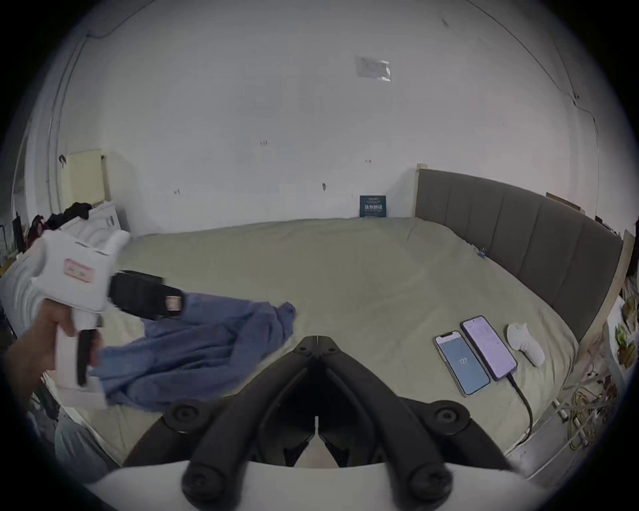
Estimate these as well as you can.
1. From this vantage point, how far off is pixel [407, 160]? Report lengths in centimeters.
102.9 cm.
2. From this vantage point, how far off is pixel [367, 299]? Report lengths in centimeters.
43.7 cm.
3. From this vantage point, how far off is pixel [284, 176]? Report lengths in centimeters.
103.0 cm.
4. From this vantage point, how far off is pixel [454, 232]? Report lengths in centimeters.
72.3 cm.
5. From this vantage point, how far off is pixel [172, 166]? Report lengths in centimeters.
90.1 cm.
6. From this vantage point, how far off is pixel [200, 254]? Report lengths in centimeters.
68.4 cm.
